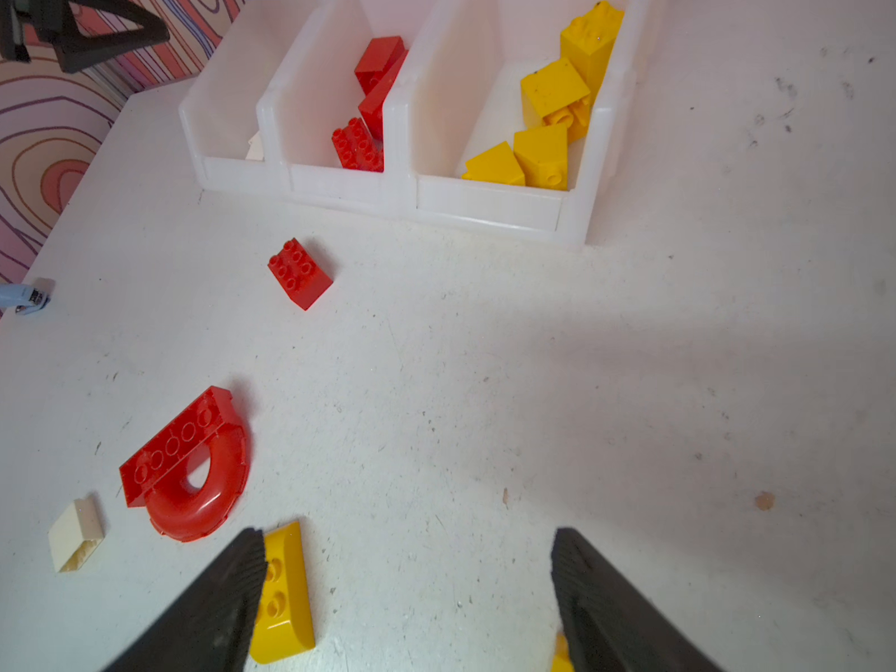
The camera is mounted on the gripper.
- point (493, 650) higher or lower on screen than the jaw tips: Lower
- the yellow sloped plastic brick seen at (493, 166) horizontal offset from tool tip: Right: 2.1 inches
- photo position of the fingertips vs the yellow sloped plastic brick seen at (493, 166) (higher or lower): Lower
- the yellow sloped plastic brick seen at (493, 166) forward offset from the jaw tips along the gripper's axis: 7.9 inches
